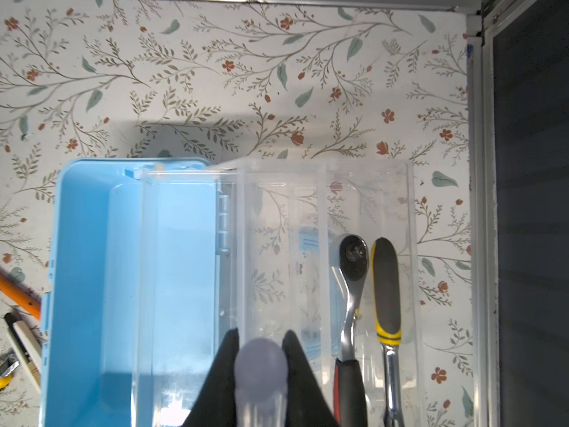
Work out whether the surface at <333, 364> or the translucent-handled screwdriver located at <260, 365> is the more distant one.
the surface at <333, 364>

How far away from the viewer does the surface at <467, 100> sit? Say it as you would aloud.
thirty-two centimetres

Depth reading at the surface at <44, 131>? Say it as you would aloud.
twenty-eight centimetres

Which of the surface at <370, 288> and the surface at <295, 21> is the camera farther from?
the surface at <295, 21>

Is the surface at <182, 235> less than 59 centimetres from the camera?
yes

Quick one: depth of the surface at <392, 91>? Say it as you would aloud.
thirty-two centimetres

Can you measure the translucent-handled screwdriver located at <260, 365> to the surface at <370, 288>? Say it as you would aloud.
thirteen centimetres

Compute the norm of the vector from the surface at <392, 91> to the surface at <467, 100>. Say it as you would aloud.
ten centimetres

